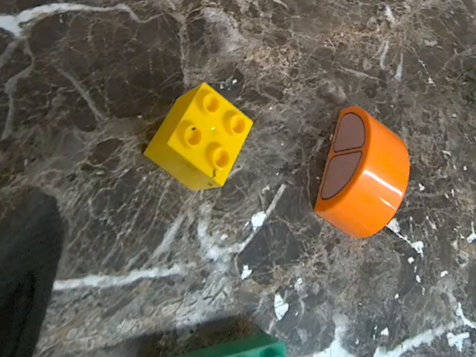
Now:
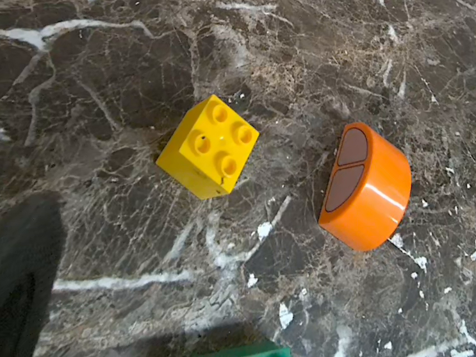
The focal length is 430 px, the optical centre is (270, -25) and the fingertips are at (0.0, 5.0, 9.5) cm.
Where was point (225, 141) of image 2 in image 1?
[216, 131]
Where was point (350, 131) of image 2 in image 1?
[347, 116]
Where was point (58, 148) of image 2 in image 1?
[38, 141]
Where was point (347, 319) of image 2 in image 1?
[343, 307]
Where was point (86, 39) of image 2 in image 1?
[67, 24]
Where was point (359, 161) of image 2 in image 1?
[356, 147]
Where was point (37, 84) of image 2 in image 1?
[14, 73]
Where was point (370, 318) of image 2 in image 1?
[367, 305]
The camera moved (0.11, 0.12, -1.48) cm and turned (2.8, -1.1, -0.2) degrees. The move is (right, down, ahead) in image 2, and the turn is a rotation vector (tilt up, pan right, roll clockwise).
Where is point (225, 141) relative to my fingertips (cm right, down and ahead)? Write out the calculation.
Match in image 1: (216, 131)
Lens distortion: small, but non-square pixels can throw off triangulation
Estimated depth ≈ 21.0 cm
Right of the camera ≈ -2.2 cm
Down from the camera ≈ 7.6 cm
From the fingertips = (right, down, depth) - fingertips = (-2.2, 7.6, 21.0) - (0.0, 5.0, 9.5) = (-2.2, 2.6, 11.5) cm
If I closed now, would that point be between the fingertips? no
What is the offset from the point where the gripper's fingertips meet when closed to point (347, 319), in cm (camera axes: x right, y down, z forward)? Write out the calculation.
Match in image 1: (343, 307)
Lens distortion: small
With the camera's turn undone = (343, 307) rotated by (-2.8, 1.1, 0.2) degrees = (353, 343)
Disparity in y = 343 - 319 = 24 px
Pixels from centre = 343 - (-25) = 368 px
Depth = (focal length * move down - pixels from centre * move ahead) / disparity = (430 * 0.12 - 368 * (-1.48)) / 24 = (51.6 - (-544.64)) / 24 = 596.24 / 24 = 24.8 cm
Right of the camera ≈ 4.5 cm
Down from the camera ≈ 18.6 cm
From the fingertips = (right, down, depth) - fingertips = (4.5, 18.6, 24.8) - (0.0, 5.0, 9.5) = (4.5, 13.6, 15.3) cm
If I closed now, would that point be between the fingertips? no
